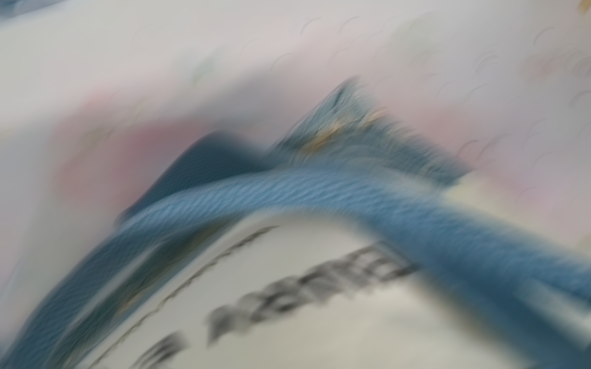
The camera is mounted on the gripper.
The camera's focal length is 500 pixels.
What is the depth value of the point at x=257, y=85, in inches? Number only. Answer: 17.8
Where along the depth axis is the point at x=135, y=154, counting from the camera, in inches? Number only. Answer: 15.9
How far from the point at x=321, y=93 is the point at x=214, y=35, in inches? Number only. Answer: 4.4
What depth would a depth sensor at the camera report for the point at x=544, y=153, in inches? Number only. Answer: 18.4
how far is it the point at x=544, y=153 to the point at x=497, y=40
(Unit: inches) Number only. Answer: 4.2
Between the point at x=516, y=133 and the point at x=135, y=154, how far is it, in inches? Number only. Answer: 12.4
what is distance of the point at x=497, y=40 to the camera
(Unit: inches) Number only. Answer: 20.0
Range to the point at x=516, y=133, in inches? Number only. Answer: 18.5
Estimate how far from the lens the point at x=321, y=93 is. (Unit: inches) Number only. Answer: 18.1
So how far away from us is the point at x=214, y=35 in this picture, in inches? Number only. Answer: 18.4
